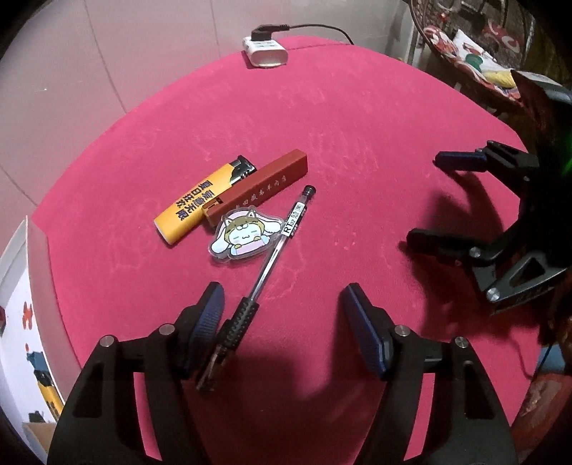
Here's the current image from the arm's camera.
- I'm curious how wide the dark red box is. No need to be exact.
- 2 cm.
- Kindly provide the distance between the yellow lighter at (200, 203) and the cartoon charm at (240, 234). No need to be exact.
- 4 cm.
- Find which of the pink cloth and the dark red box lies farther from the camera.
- The pink cloth.
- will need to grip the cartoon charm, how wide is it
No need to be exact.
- 3 cm.
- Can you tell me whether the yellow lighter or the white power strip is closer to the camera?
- The yellow lighter.
